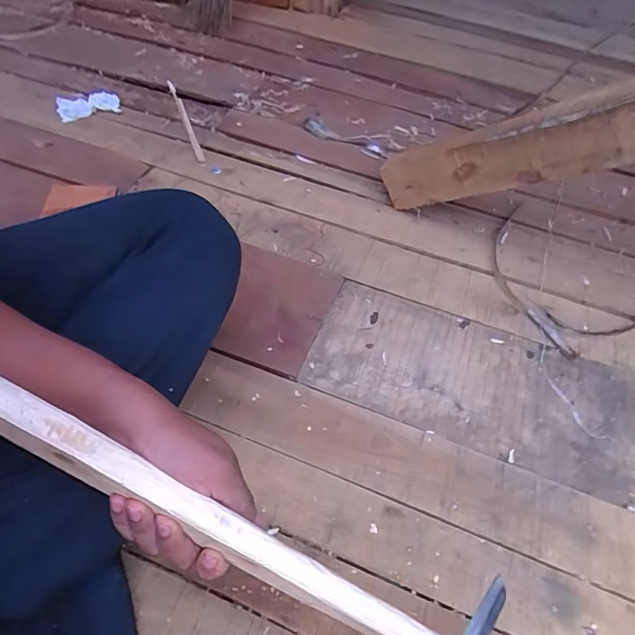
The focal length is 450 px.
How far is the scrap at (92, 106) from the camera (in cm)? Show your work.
Opposite edges: (56, 110), (120, 102)
True size ≈ 13.2 cm
Apparent size = √((120 - 56)² + (110 - 102)²) = 64 px
Depth = focal length · true size / apparent size = 450 · 13.2 / 64 = 92.8 cm
